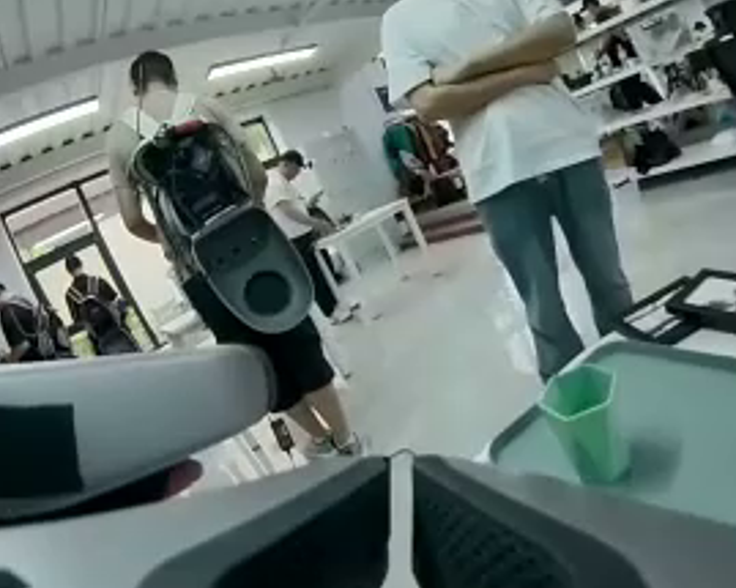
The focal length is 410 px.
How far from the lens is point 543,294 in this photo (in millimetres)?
1087

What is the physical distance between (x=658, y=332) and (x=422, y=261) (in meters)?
3.76

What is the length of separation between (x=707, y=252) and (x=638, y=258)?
0.39m

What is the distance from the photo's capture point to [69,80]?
8.990 feet

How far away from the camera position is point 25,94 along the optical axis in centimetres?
255.2

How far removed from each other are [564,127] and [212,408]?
0.99 metres

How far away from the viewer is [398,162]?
5.22m

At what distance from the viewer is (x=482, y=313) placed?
246.2 cm

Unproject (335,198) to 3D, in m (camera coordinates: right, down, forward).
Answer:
(-0.405, -1.160, 4.932)

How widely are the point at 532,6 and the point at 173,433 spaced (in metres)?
1.09

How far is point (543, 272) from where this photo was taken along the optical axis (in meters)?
1.05

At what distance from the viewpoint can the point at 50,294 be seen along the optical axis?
4.04m

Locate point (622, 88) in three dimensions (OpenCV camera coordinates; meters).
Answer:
(2.157, -1.718, 2.890)

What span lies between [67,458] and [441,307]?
285.4 centimetres

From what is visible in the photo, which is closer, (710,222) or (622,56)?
(710,222)

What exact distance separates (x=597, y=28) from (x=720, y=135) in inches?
52.19

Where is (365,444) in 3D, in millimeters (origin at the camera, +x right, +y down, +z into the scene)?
(-16, 670, 1805)

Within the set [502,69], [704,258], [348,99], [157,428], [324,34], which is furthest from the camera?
[348,99]

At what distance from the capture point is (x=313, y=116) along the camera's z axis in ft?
16.00

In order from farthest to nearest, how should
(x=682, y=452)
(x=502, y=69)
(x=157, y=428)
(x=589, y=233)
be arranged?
(x=589, y=233) > (x=502, y=69) > (x=682, y=452) > (x=157, y=428)

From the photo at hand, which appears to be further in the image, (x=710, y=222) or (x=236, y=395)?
(x=710, y=222)

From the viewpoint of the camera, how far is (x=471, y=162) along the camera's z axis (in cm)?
96.5

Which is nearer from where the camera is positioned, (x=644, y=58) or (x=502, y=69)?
(x=502, y=69)
